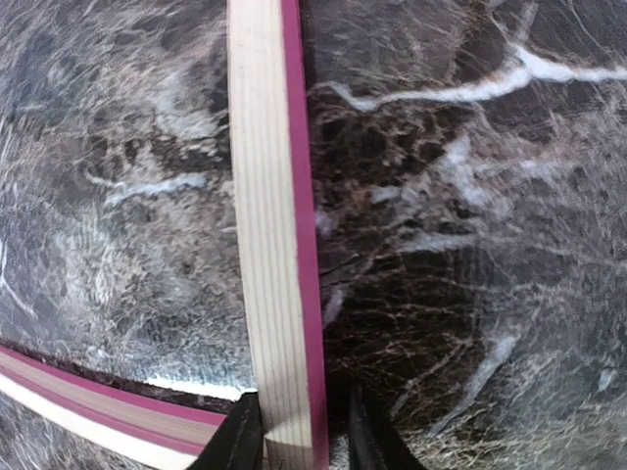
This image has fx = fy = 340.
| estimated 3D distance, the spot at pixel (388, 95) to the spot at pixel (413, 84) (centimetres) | 0.8 |
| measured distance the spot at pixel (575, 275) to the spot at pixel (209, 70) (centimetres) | 13.2 |
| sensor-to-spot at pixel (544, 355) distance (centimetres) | 7.9 |
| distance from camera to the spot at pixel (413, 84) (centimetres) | 8.4 |
